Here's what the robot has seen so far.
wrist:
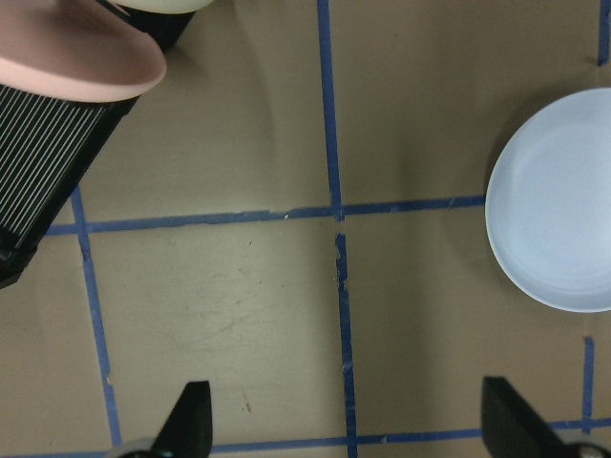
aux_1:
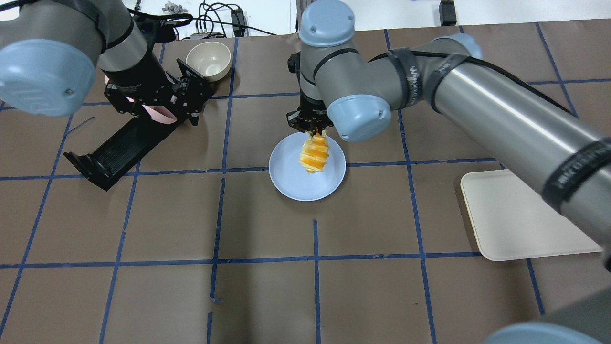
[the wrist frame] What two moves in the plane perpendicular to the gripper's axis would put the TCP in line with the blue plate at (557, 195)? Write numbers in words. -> right: twenty-two centimetres; up: six centimetres
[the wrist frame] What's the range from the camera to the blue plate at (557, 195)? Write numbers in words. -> forty-one centimetres
